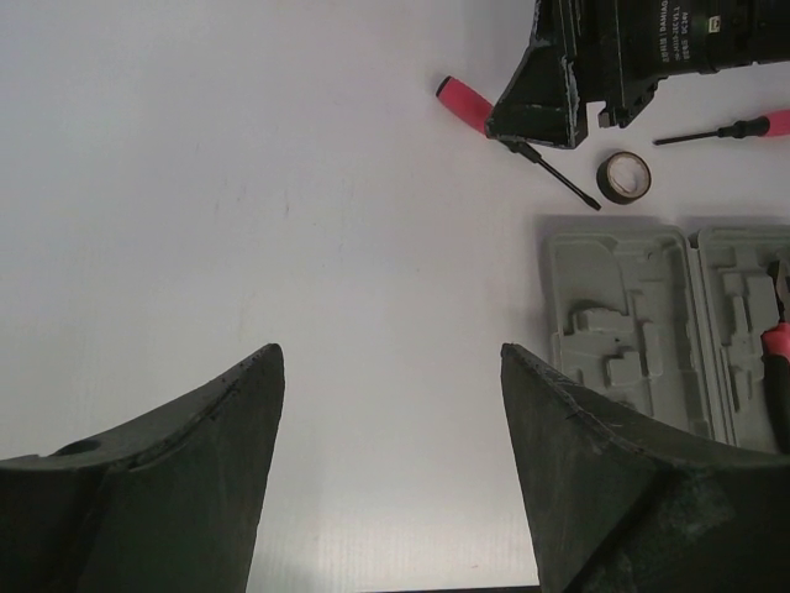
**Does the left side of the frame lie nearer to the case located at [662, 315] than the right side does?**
no

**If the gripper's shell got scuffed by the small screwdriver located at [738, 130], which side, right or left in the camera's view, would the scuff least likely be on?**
left

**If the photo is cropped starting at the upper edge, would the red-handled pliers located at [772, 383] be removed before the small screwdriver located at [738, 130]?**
no

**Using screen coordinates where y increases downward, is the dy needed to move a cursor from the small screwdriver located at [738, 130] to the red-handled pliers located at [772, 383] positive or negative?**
positive

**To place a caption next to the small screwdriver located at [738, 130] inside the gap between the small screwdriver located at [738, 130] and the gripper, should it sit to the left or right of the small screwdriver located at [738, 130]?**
left

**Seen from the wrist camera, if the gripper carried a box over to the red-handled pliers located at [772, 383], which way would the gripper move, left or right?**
right

